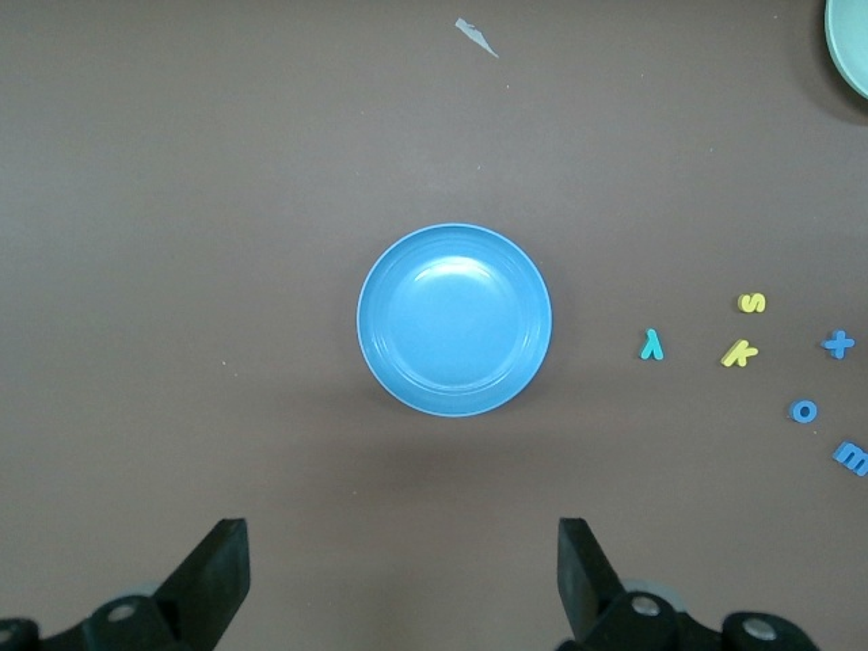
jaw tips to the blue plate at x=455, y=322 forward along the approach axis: 15.5 in
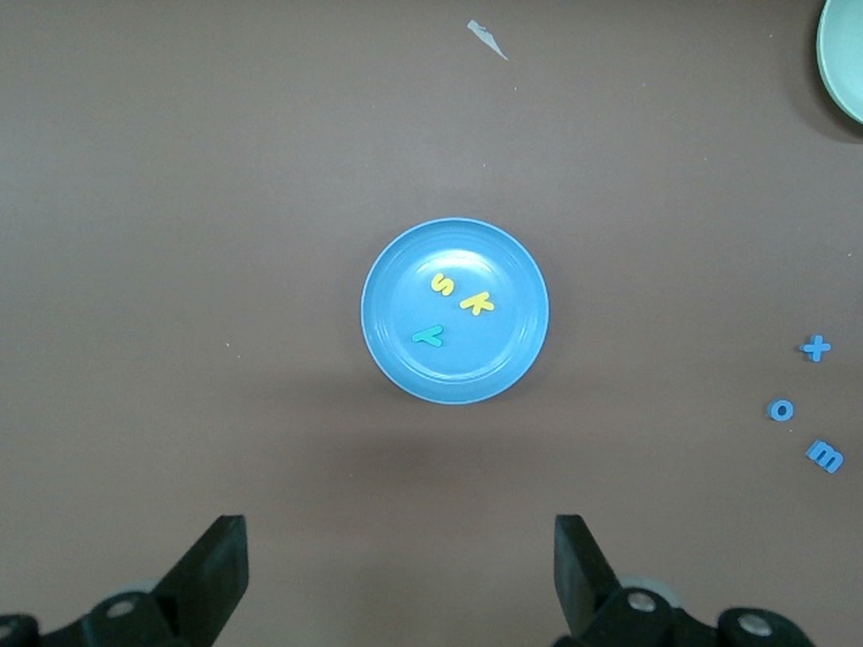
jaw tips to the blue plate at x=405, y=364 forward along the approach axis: 16.1 in
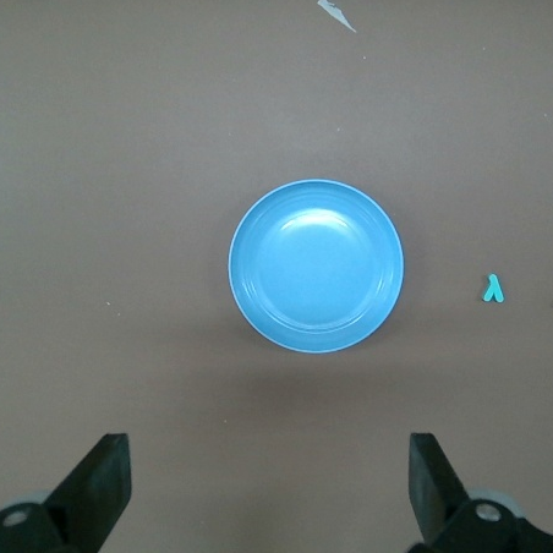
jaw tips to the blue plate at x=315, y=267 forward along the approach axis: 15.5 in
